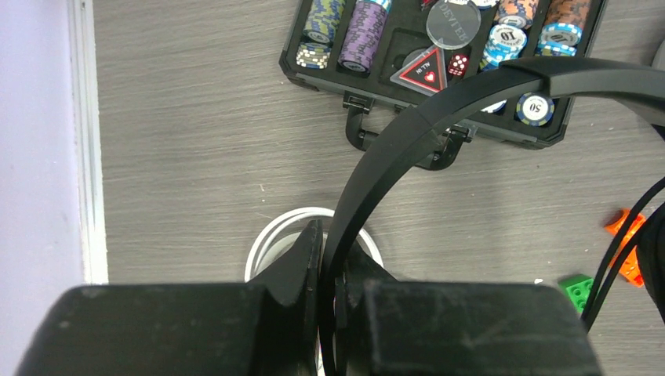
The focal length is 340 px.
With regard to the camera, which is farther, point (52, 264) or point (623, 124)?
point (52, 264)

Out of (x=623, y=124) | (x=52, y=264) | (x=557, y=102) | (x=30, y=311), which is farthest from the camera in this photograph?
(x=52, y=264)

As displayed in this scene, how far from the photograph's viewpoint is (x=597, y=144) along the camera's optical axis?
0.41 meters

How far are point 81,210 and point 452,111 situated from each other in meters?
0.63

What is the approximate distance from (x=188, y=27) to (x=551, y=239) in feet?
1.84

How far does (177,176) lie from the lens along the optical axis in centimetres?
47.8

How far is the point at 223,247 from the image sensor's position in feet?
1.53

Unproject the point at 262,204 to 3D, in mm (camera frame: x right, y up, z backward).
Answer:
(-95, -19, -461)

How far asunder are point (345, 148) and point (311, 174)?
56mm

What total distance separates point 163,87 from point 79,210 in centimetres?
24.7

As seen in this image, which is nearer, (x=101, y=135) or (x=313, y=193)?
(x=313, y=193)

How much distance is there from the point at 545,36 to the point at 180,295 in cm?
45.2

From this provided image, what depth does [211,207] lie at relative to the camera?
471 millimetres

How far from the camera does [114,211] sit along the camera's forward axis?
1.610 ft

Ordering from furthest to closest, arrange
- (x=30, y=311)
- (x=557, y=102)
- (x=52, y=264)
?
(x=52, y=264) > (x=30, y=311) > (x=557, y=102)

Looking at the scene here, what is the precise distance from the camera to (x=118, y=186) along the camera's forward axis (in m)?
0.49

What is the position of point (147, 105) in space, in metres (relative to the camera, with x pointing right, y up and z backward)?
(-0.266, 0.123, -0.486)

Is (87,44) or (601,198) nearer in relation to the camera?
(601,198)

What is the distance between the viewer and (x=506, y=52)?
0.37 metres

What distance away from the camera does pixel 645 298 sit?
398 millimetres

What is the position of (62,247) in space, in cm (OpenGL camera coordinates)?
(-41.6, -8.9, -51.7)

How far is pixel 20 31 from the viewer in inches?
18.81

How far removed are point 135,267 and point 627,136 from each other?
668mm
